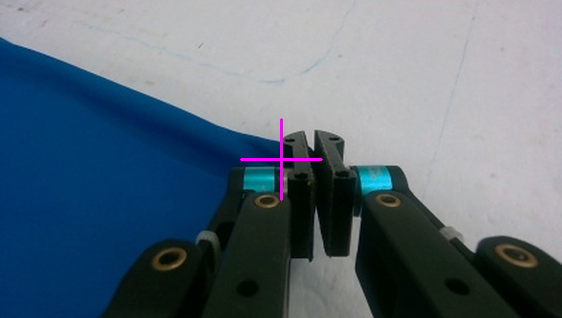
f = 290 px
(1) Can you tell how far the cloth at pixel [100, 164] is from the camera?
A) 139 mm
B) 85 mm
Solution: A) 139 mm
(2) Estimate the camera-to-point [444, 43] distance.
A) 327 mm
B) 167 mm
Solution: B) 167 mm
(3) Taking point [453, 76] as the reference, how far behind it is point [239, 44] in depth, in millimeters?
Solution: 24 mm
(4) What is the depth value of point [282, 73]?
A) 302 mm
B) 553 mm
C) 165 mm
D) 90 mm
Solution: C) 165 mm
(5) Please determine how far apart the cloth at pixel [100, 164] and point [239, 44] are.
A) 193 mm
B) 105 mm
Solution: B) 105 mm
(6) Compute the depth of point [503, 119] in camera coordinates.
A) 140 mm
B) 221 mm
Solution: A) 140 mm
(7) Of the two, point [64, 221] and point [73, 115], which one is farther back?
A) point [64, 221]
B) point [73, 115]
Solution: B) point [73, 115]
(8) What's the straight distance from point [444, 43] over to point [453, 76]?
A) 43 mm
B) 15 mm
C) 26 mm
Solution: C) 26 mm
